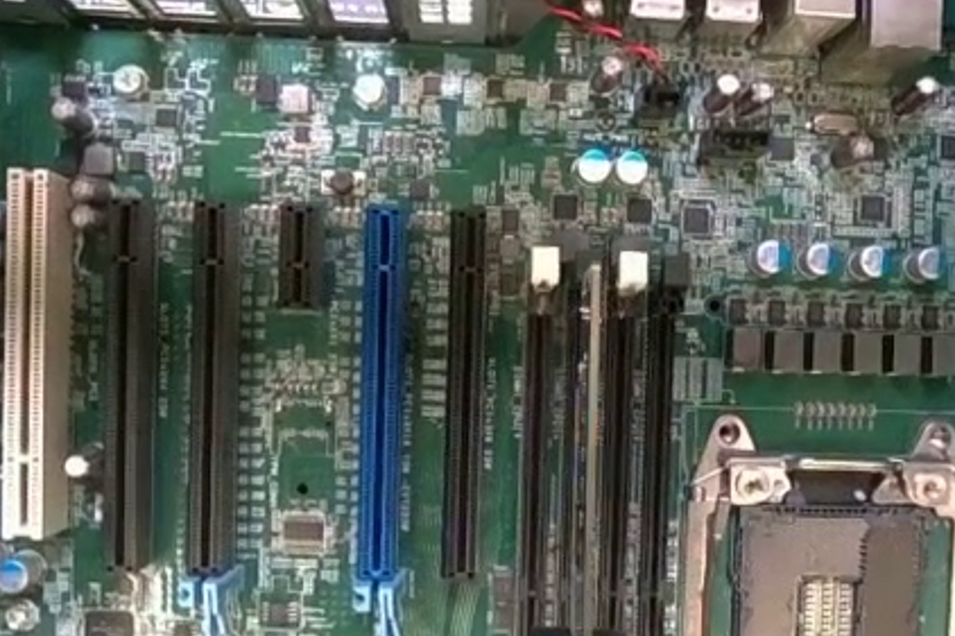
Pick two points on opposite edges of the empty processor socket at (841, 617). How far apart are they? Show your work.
True size ≈ 4.8 cm
Edges: (738, 612), (918, 622)
Apparent size = √((918 − 738)² + (622 − 612)²) = 180 px
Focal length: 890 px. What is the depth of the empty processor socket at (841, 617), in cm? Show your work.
Distance from the camera = focal length × true size ÷ apparent size = 890 × 4.8 ÷ 180 = 23.7 cm
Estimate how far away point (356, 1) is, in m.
0.204
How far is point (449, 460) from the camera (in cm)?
21.7
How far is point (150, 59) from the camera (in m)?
0.218
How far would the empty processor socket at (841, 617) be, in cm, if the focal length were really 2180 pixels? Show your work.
Distance from the camera = focal length × true size ÷ apparent size = 2180 × 4.8 ÷ 180 = 58.1 cm
